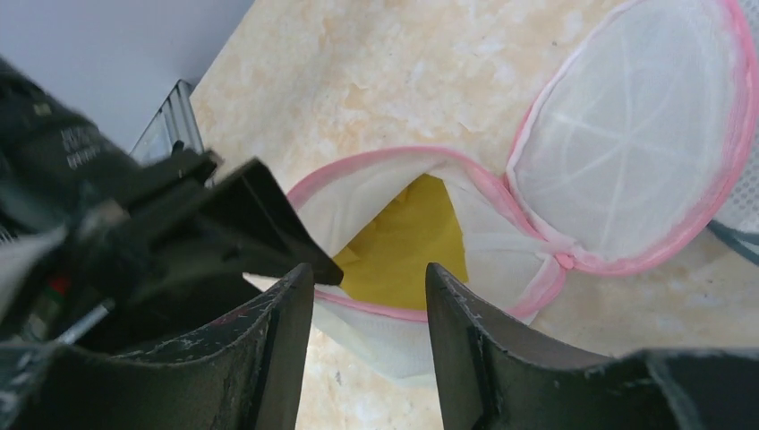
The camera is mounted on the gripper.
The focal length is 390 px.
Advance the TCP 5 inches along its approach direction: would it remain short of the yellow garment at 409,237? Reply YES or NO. NO
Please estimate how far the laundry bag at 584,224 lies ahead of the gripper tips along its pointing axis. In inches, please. 2.9 inches
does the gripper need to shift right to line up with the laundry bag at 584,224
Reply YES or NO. YES
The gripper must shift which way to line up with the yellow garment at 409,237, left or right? right
